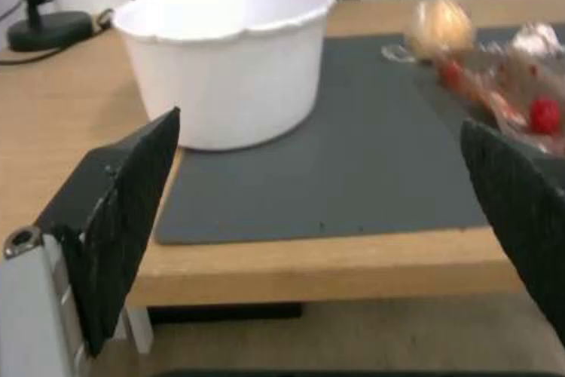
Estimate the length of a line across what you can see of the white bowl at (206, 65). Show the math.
True size ≈ 18.1 cm
Edge pixels: (136, 77), (321, 48)
Size in the image = √((321 − 136)² + (77 − 48)²) = 187 px
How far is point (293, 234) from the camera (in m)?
0.280
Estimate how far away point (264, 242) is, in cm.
27.9
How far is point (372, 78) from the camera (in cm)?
48.0
